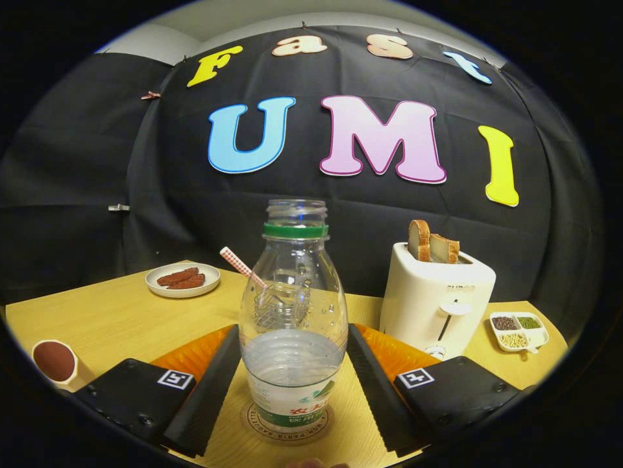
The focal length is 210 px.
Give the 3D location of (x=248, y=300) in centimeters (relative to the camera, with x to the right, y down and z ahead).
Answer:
(-3.3, 4.1, 10.5)

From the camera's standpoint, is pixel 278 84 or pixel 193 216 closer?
pixel 278 84

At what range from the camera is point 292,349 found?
0.303 feet

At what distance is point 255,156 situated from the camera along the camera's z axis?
58.9 centimetres

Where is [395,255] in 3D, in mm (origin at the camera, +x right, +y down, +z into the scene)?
(119, 34, 283)

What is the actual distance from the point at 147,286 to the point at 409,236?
568 mm

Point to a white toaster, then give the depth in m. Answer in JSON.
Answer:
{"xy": [436, 299], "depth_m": 0.176}

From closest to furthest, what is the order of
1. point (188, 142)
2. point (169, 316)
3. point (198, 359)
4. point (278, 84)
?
point (198, 359) → point (169, 316) → point (278, 84) → point (188, 142)

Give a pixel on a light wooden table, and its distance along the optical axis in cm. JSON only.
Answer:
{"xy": [124, 318], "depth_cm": 24.3}

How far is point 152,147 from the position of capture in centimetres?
72.9

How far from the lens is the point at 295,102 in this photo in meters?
0.538

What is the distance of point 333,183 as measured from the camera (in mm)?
543

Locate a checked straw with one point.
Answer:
[242,266]

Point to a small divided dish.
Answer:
[520, 330]

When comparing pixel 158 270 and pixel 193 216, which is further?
pixel 193 216

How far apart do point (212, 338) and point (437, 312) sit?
20.5cm

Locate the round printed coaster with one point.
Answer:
[292, 438]

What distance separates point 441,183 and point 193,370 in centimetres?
61.5

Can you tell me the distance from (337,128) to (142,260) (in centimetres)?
103.6

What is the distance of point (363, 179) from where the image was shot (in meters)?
0.524

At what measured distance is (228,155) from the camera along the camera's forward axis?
0.614m

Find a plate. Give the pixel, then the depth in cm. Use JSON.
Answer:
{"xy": [183, 279], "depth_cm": 43.7}

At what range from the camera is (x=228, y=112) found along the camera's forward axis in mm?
598
